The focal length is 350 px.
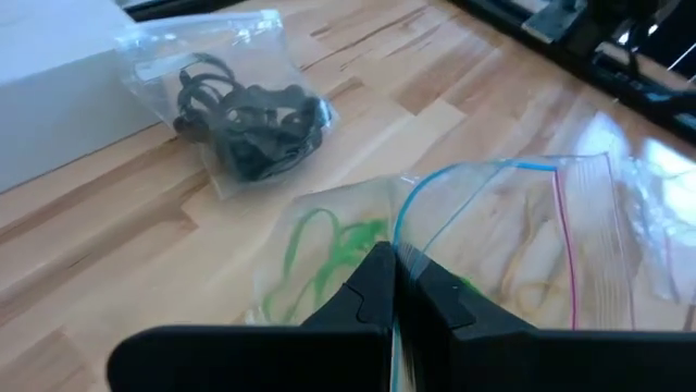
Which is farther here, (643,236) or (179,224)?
(643,236)

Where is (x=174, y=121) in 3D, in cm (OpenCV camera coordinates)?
(-13.0, -5.7, 25.8)

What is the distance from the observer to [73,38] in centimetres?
24.0

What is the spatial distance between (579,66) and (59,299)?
635 millimetres

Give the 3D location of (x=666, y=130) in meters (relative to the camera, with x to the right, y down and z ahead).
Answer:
(0.428, -0.094, 0.474)

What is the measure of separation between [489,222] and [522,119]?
17.3 cm

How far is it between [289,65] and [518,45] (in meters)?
0.38

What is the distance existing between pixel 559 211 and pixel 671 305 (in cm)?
12.1

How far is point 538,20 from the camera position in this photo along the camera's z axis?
0.53 metres

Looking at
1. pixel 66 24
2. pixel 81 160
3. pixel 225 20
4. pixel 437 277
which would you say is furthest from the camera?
pixel 225 20

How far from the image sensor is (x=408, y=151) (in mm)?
357

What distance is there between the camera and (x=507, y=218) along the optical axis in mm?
337

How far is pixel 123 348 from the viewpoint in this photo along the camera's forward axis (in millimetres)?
36

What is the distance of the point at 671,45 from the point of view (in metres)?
0.67

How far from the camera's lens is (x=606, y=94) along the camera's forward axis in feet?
1.63

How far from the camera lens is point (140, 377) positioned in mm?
37

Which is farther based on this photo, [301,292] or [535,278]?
[535,278]
